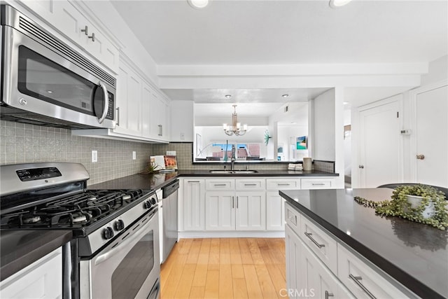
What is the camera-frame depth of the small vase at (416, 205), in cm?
89.5
